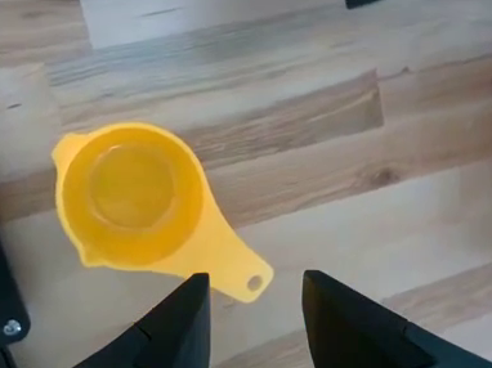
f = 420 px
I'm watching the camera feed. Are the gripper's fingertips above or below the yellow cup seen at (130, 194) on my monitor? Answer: The gripper's fingertips appear below the yellow cup seen at (130, 194) in the frame.
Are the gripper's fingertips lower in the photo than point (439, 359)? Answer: No.
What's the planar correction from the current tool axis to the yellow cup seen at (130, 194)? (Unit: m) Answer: The gripper should go 0.066 m to the left and 0.022 m down.
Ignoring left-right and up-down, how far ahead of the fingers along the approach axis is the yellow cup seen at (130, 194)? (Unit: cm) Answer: Approx. 15.8 cm.
